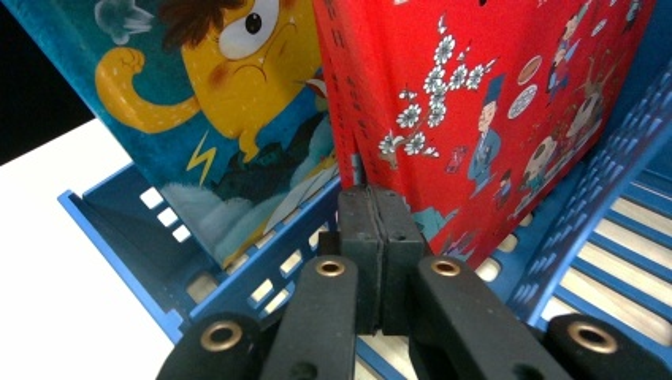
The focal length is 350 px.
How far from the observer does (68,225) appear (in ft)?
0.82

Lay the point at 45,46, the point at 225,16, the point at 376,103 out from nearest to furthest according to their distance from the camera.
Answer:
the point at 376,103, the point at 45,46, the point at 225,16

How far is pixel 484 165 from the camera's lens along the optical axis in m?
0.13

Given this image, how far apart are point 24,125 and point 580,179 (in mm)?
797

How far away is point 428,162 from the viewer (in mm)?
100

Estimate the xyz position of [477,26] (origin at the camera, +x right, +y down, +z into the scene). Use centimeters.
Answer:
(3.6, -4.1, 8.5)

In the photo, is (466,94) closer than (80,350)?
Yes

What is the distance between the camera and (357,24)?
7.0 centimetres

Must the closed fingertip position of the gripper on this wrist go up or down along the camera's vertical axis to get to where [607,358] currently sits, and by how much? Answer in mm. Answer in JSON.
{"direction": "down", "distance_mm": 17}

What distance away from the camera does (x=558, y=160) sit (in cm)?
19.6

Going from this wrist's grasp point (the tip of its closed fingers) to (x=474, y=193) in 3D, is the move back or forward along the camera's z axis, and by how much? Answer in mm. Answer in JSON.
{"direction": "forward", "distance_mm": 30}

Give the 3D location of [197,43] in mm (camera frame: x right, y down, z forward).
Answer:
(-54, -57, 135)

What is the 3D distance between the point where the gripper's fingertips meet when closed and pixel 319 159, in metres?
0.12

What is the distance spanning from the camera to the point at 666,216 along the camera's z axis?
21.7 cm

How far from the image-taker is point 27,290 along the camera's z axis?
221 mm

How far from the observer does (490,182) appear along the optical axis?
5.92 inches

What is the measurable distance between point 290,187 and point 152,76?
11.0 centimetres

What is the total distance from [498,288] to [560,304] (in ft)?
0.11

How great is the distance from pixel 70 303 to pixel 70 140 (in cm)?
17.0

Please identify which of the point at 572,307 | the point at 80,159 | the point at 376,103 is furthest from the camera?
the point at 80,159

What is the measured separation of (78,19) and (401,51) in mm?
101

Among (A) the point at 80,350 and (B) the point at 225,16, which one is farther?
(A) the point at 80,350

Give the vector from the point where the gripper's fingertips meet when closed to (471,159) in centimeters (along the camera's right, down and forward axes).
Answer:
(3.9, -1.7, 0.8)

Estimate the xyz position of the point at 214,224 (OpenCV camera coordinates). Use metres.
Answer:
(-0.066, 0.019, 0.189)

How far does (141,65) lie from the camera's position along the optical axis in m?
0.12

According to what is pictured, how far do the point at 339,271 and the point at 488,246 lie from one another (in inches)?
5.97

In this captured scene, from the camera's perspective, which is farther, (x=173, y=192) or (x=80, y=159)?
(x=80, y=159)
